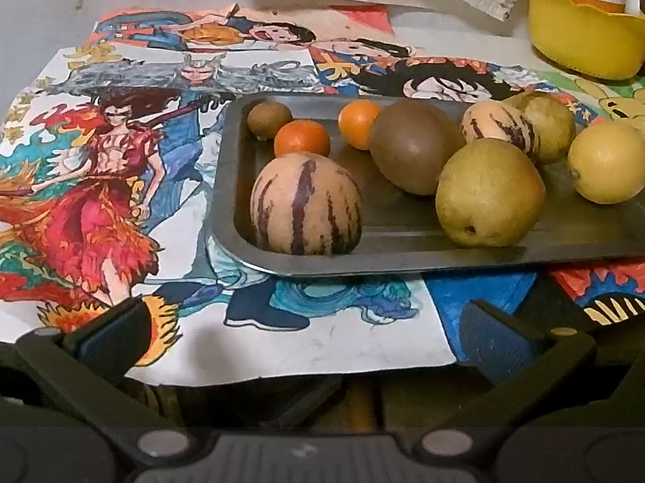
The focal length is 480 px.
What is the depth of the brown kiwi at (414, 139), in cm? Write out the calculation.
True span: about 5.2 cm
Endpoints: (389, 181), (435, 106)
Span in the image = sqrt((435 - 389)^2 + (181 - 106)^2) = 88 px
Depth = focal length * true span / span in the image = 480 * 5.2 / 88 = 28.4 cm
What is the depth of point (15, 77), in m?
0.58
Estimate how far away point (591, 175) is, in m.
0.27
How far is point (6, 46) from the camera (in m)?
0.56
